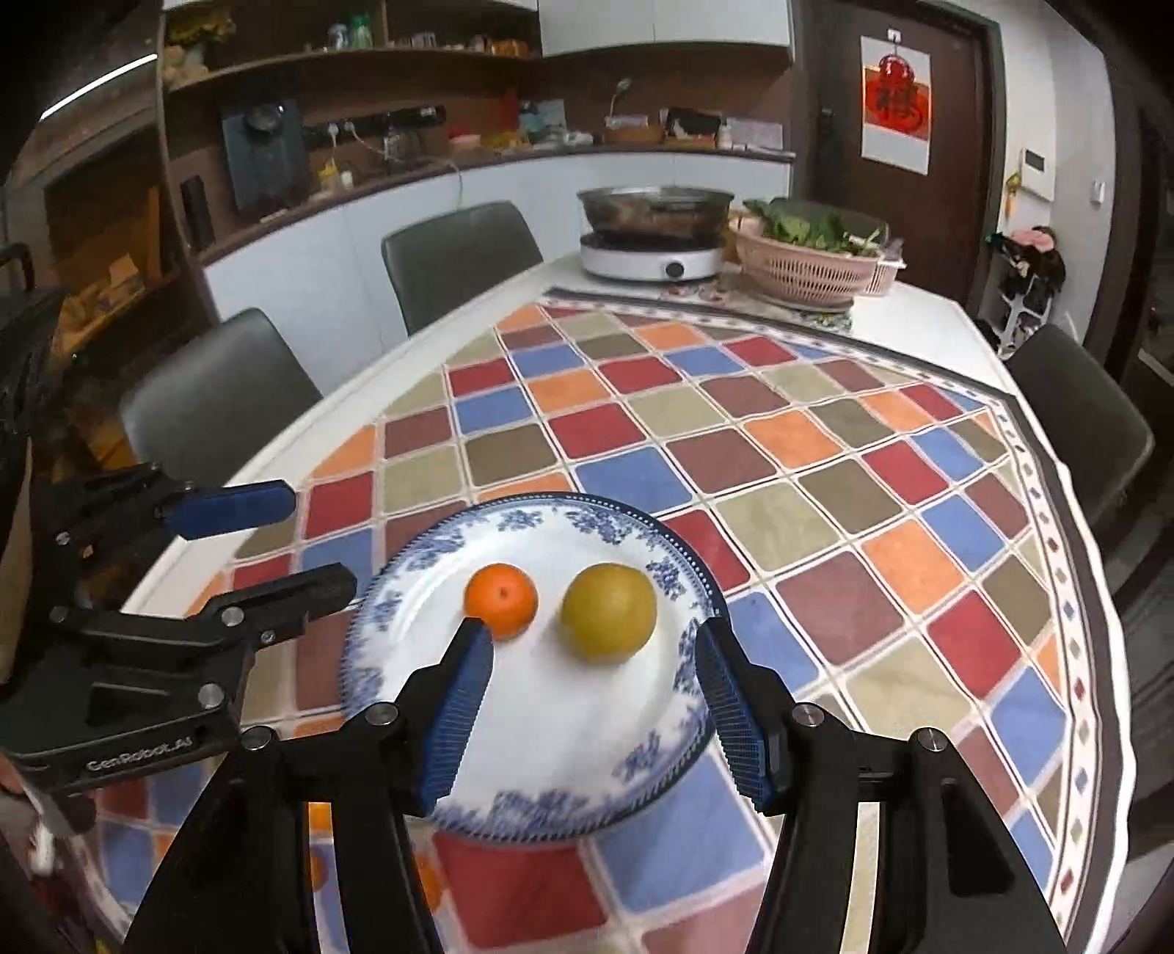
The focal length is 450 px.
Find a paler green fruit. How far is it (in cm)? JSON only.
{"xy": [609, 604], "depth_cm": 20.6}
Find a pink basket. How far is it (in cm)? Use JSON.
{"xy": [792, 273], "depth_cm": 50.8}
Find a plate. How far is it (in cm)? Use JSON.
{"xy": [572, 746], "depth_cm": 19.5}
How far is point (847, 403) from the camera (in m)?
0.390
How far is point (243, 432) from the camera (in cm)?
62.4
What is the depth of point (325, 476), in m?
0.363
